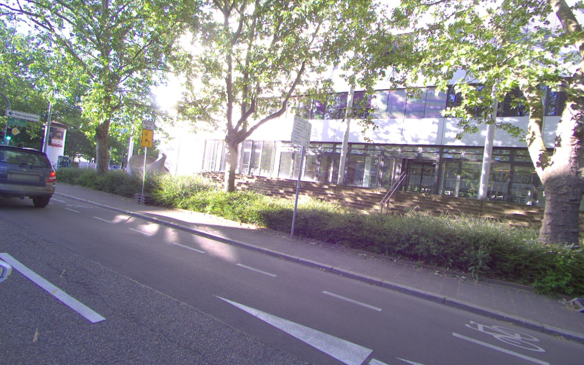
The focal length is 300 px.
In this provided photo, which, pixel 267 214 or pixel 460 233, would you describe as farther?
pixel 267 214

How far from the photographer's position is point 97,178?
53.0ft

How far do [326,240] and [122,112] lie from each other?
1954 cm

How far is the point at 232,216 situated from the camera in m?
10.8

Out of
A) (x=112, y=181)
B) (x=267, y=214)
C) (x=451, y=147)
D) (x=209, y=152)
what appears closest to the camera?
(x=267, y=214)

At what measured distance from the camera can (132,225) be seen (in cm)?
881

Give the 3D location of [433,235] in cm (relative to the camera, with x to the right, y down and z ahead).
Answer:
(356, 111, 762)

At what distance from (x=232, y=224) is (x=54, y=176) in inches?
217

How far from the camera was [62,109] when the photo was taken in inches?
1589

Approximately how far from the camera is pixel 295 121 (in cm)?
870

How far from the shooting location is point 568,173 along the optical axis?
6.60 m

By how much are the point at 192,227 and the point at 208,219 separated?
5.23 ft

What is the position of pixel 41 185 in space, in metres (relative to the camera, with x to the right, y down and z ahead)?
(-7.32, -0.15, 8.72)

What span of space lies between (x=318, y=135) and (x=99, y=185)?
15.0 metres

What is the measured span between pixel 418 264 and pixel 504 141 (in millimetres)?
14261

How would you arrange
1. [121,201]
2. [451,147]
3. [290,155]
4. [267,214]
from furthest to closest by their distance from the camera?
[290,155] > [451,147] > [121,201] > [267,214]

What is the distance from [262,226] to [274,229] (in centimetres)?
62

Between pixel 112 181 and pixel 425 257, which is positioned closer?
pixel 425 257

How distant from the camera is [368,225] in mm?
8692

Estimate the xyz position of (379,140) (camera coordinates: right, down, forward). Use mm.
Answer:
(6061, -3401, 21219)

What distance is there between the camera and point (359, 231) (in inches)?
341

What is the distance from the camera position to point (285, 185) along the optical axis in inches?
767

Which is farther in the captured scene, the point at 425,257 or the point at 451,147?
the point at 451,147
